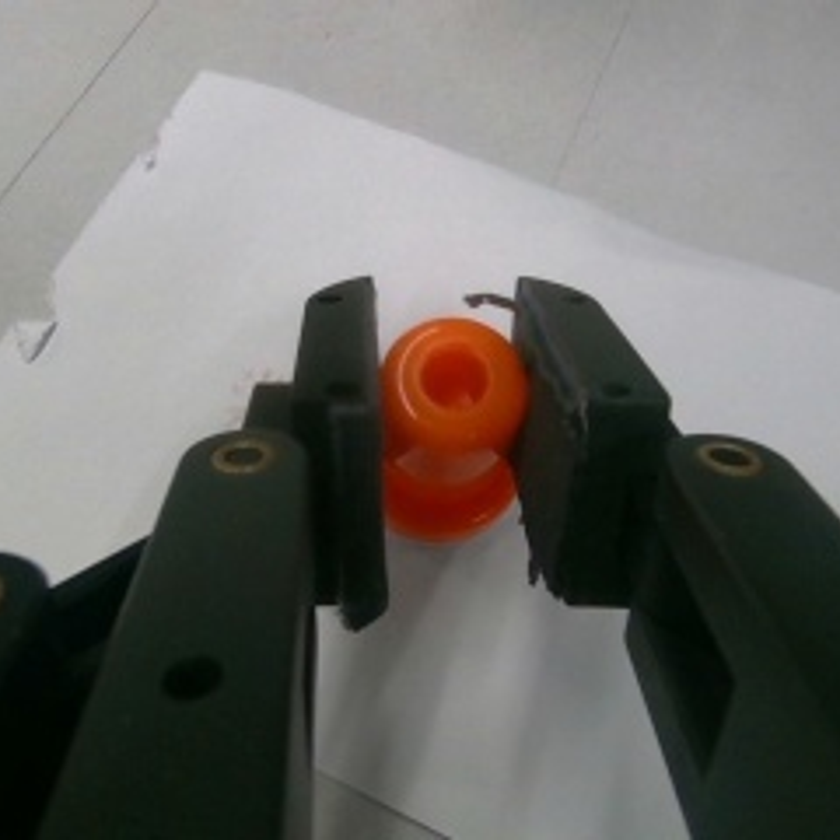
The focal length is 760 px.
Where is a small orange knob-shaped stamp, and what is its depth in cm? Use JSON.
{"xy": [449, 369], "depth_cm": 10.3}
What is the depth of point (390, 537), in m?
0.110
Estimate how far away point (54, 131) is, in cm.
14.4
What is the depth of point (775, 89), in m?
0.153
